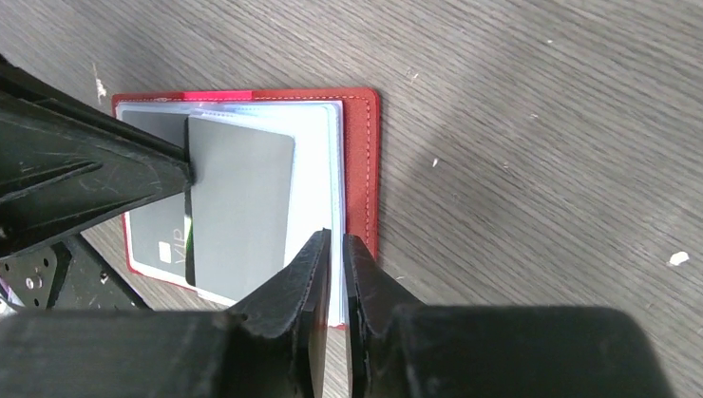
[INFO] depth at the surface at (224, 47): 18.7 cm
[INFO] lens-to-surface at (248, 280) distance: 19.2 cm
[INFO] the surface at (103, 117) observed depth: 17.0 cm
[INFO] depth of the surface at (136, 322): 3.3 cm
[INFO] nearer of the surface at (511, 70) and the surface at (446, 242): the surface at (511, 70)
